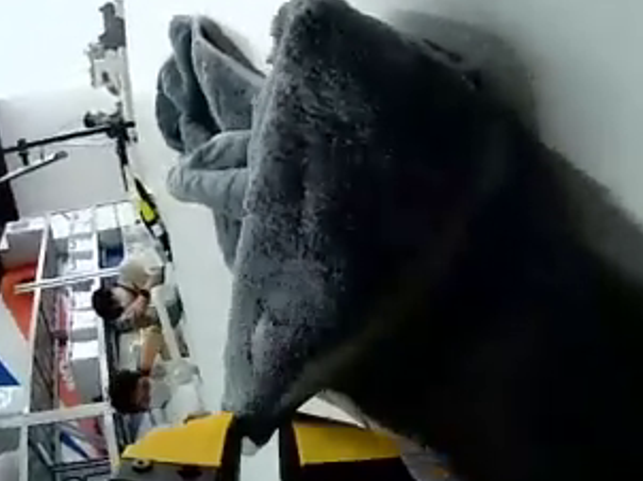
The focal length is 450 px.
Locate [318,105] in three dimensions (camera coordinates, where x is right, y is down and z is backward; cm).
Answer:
(-0.1, -3.3, -10.6)

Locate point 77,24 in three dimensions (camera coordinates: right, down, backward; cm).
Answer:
(-312.4, -278.8, -471.4)

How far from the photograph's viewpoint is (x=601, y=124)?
0.085m

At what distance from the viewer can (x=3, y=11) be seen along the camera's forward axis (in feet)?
13.643

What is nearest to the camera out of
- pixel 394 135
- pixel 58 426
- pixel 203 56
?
pixel 394 135

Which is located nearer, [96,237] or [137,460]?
[137,460]

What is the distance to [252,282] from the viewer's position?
0.116 metres

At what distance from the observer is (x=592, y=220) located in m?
0.093

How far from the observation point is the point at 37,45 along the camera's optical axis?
463.0 cm

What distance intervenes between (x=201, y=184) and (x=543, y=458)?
244 mm

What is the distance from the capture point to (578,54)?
85 millimetres

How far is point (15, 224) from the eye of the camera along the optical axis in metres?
4.541

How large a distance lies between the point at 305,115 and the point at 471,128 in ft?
0.137

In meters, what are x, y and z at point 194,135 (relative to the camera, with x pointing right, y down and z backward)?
(-0.113, -0.094, -0.382)

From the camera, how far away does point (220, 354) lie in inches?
27.07

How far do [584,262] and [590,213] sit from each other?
0.012m

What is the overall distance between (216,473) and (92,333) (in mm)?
3439

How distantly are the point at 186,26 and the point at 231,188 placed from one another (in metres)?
0.261

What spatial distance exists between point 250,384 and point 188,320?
1.040 meters

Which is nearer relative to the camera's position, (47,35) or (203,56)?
(203,56)

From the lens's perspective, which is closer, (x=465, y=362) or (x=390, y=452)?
(x=390, y=452)

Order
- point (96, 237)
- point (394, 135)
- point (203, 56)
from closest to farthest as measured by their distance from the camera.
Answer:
1. point (394, 135)
2. point (203, 56)
3. point (96, 237)

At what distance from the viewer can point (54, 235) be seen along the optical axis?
460.8cm
